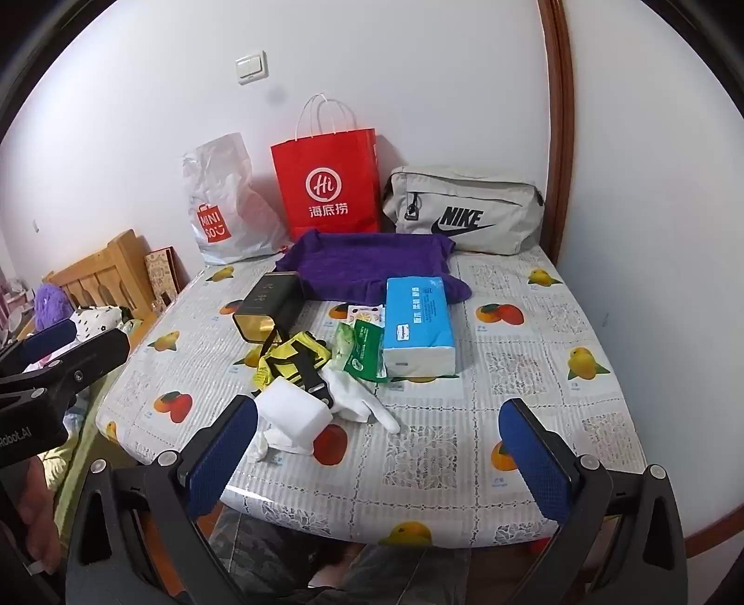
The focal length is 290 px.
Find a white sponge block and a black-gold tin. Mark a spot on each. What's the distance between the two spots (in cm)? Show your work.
White sponge block: at (297, 412), depth: about 27.8 cm
Black-gold tin: at (267, 309), depth: about 40.7 cm
Difference in the image plane: about 13.7 cm
Depth difference = 40.7 - 27.8 = 12.9 cm
Total distance = sqrt(difference in the image plane^2 + depth difference^2) = sqrt(13.7^2 + 12.9^2) = 18.8 cm
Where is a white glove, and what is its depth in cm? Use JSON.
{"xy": [360, 402], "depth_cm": 32.2}
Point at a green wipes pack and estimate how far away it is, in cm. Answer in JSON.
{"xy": [365, 353], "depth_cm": 37.1}
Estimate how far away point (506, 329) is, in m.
0.418
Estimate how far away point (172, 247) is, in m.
0.854
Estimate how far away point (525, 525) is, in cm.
20.2
